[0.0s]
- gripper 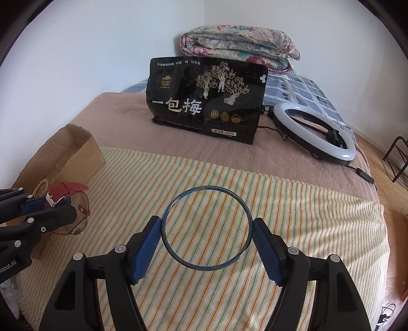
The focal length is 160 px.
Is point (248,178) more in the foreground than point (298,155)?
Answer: Yes.
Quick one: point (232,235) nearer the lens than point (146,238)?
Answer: No.
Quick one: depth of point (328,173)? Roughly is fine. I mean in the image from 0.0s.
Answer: About 24 cm.
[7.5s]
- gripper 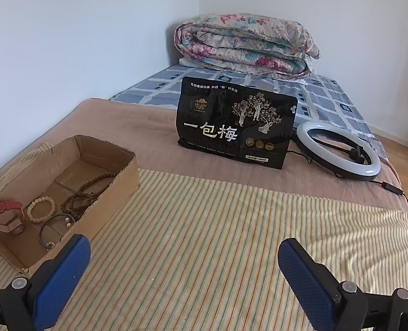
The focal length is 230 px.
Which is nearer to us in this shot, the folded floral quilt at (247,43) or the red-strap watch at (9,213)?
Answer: The red-strap watch.
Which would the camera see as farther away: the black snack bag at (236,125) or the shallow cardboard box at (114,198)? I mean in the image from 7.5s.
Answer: The black snack bag.
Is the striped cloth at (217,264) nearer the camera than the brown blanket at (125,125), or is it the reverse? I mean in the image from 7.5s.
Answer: The striped cloth.
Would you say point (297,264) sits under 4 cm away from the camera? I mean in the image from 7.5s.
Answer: No.
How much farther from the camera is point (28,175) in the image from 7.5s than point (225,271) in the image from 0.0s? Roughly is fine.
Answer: 17 cm.
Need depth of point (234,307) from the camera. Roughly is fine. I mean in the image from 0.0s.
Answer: About 12 cm.
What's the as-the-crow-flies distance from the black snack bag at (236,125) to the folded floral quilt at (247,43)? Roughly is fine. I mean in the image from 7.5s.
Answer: About 79 cm.
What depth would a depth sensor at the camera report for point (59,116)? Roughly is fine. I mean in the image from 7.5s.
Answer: About 57 cm.
